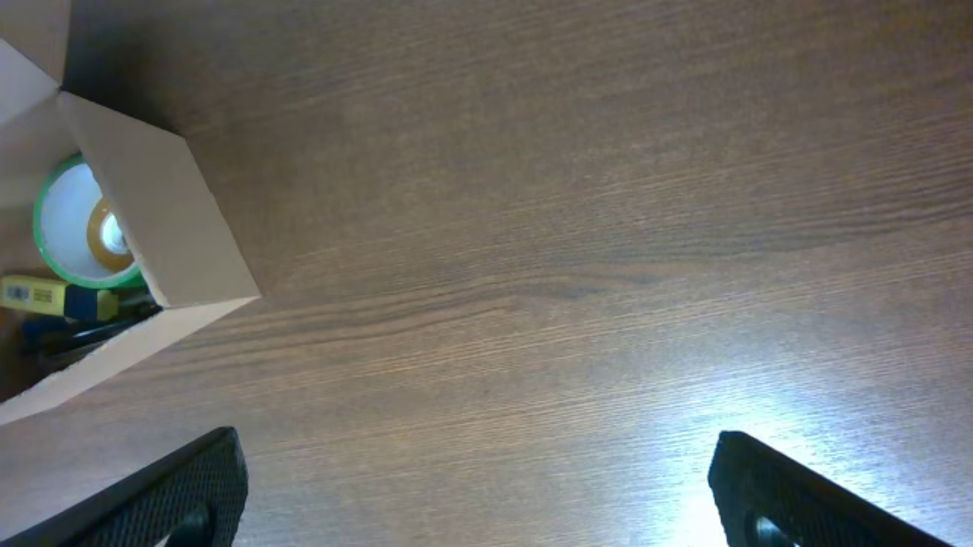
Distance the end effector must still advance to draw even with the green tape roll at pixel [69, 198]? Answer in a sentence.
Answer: The gripper's remaining advance to be level with the green tape roll at pixel [69, 198] is 25.5cm.
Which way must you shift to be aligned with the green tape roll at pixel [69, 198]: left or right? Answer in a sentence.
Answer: To line up with the green tape roll at pixel [69, 198], the gripper must shift left.
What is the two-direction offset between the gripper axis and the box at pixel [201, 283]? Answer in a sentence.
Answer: It's 17.9cm to the left and 6.4cm down in the gripper's frame.
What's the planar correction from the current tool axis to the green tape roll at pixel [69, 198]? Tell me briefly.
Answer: Go 28.8cm to the left and 2.3cm down.
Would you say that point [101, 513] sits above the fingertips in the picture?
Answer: No.
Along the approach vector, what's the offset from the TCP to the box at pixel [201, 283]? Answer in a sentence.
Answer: The forward distance from the fingertips along the gripper's axis to the box at pixel [201, 283] is 20.6cm.
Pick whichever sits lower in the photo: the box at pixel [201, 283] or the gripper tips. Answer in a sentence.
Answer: In the photo, the gripper tips appear lower than the box at pixel [201, 283].
